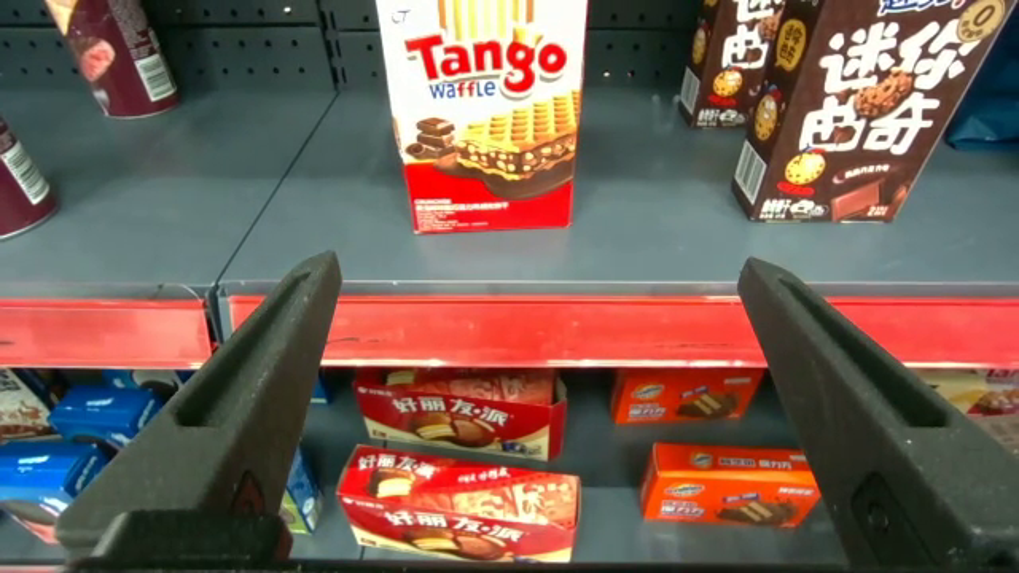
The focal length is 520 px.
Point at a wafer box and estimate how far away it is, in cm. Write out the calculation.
Position in the image: (484, 109)
Edges: (392, 116), (580, 116)
Apparent size = 580 − 392 = 188 px
Real size ≈ 10.5 cm
Distance from the camera = focal length × real size ÷ apparent size = 520 × 10.5 ÷ 188 = 29.0 cm
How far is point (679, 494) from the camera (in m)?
0.576
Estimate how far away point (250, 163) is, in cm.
40.0
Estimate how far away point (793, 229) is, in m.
0.338
